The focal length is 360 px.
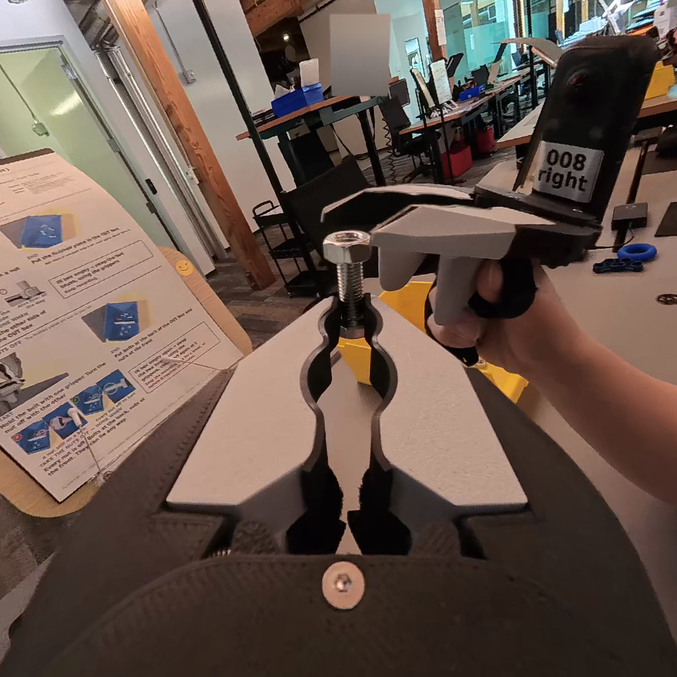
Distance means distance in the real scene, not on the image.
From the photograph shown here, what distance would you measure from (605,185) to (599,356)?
0.115 metres

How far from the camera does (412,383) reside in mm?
90

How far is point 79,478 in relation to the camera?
0.450 meters

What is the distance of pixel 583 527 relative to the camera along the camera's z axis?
0.059 m

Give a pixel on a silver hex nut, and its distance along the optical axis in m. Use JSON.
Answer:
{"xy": [346, 244], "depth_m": 0.131}

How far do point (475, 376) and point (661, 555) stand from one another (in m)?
0.392

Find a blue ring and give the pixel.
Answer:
(636, 251)

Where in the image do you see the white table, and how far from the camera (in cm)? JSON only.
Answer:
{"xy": [654, 283], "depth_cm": 63.0}

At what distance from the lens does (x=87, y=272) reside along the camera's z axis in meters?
0.500

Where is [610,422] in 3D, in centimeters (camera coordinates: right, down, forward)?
(20.8, 6.4, 27.0)

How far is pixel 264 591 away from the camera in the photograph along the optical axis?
51 millimetres

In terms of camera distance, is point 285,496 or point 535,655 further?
point 285,496

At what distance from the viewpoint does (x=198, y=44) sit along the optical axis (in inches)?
184.20

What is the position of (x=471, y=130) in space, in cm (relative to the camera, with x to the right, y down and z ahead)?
(181.1, -283.3, 480.8)

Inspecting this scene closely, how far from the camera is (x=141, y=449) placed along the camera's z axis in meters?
0.077

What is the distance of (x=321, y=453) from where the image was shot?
0.246ft

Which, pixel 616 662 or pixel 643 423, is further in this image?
pixel 643 423

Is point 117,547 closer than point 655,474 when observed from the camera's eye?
Yes

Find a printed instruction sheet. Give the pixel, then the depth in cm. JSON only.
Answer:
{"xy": [52, 320], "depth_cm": 46.8}

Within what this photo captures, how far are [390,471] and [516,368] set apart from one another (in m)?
0.222

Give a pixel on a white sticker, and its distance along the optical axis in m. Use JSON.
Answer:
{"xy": [567, 172], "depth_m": 0.212}

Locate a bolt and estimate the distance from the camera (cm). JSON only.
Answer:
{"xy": [349, 288], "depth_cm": 13.7}

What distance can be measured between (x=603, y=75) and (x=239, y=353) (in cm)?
53.6
